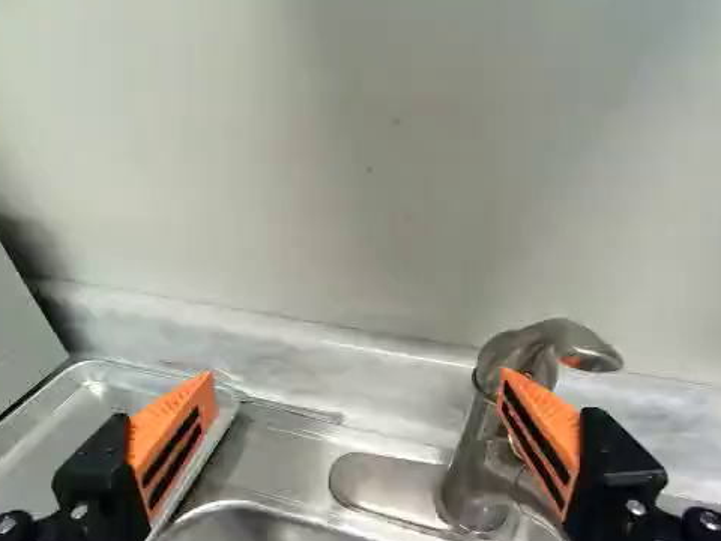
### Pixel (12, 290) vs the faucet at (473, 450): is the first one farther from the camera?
Yep.

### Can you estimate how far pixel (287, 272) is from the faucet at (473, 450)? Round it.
~23 centimeters

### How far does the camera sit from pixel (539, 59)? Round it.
It's about 24 centimeters away.

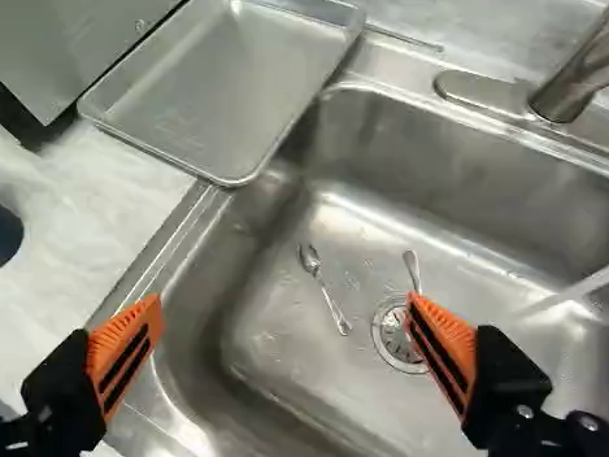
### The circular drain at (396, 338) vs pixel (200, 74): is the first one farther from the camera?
Yep.

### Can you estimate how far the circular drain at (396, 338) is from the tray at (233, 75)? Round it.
~44 centimeters

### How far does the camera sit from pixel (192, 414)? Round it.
It's about 24 centimeters away.

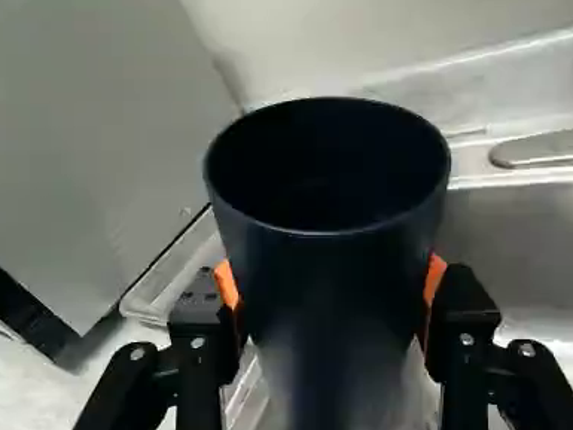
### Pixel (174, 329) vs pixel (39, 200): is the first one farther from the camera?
Nope.

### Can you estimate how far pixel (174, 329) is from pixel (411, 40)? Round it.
~44 centimeters

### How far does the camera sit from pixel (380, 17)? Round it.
It's about 42 centimeters away.

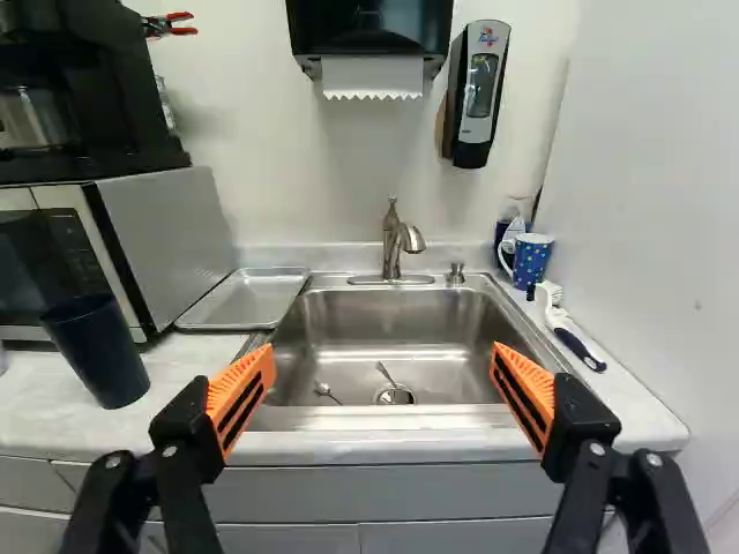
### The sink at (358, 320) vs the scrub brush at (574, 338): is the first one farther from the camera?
Yep.

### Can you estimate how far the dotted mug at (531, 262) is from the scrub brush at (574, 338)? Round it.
~25 centimeters

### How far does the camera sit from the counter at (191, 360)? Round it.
It's about 51 centimeters away.

